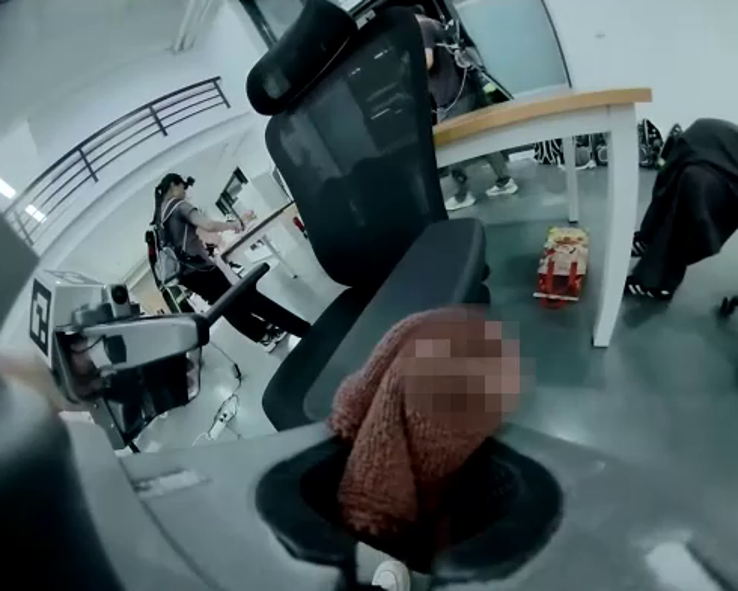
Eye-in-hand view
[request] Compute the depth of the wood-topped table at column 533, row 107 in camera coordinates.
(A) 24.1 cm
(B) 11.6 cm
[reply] A
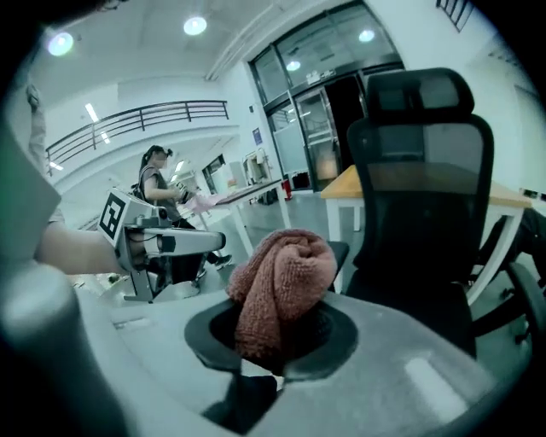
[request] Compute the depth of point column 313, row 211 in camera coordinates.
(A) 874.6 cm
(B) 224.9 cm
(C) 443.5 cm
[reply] B
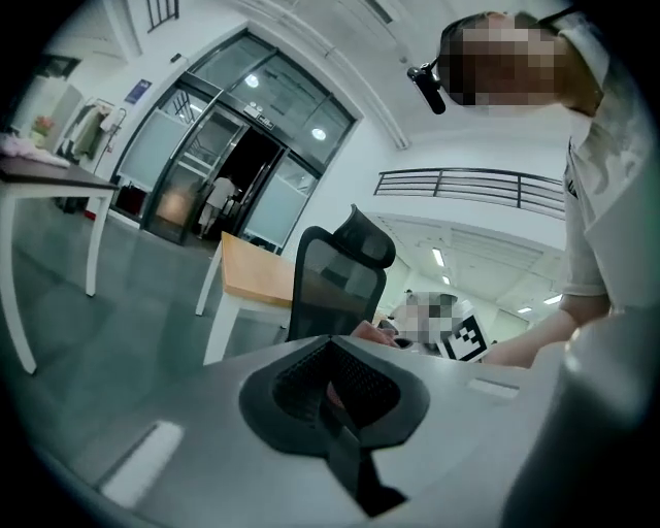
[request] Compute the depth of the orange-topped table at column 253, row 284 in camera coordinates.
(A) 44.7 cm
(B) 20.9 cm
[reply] A
